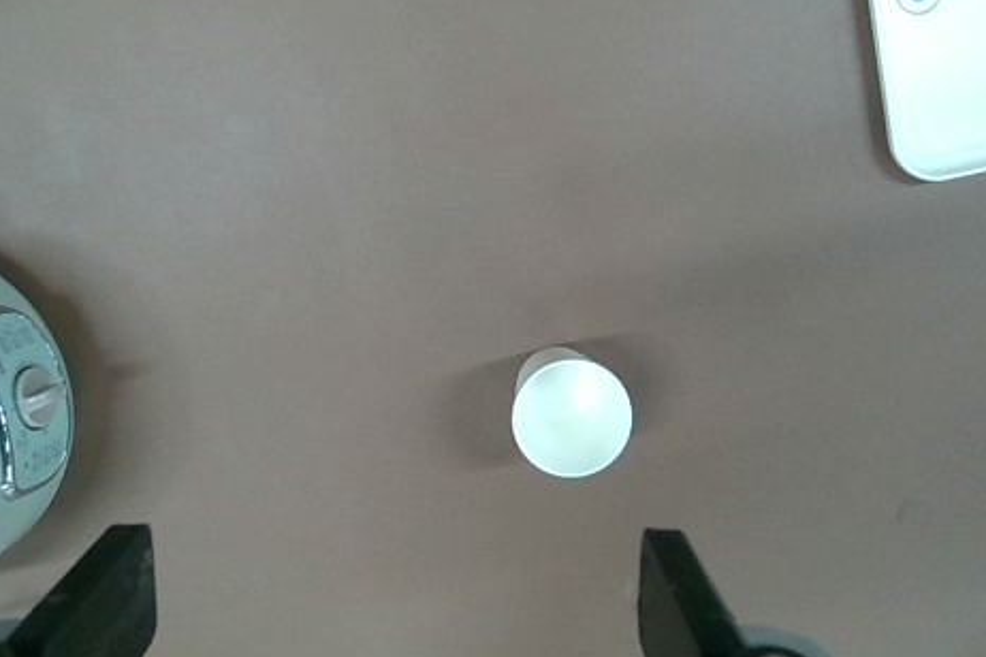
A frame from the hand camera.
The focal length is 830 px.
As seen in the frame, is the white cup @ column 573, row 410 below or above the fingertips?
above
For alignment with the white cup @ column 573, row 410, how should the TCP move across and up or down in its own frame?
right 3.5 in, down 2.5 in
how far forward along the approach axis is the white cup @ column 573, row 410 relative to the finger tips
14.0 in
